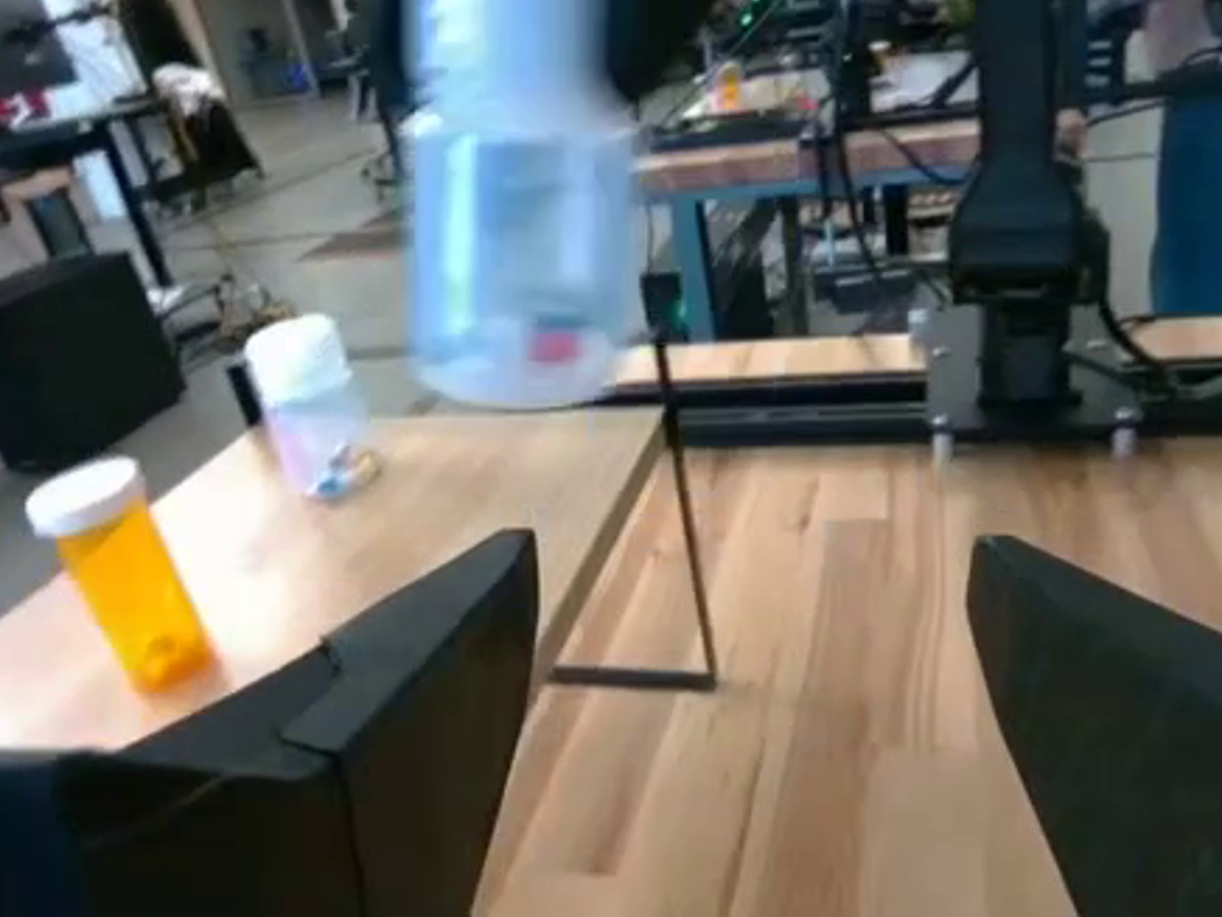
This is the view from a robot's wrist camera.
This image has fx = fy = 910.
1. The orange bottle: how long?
2.6 inches
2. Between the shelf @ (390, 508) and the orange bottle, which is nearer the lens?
The orange bottle
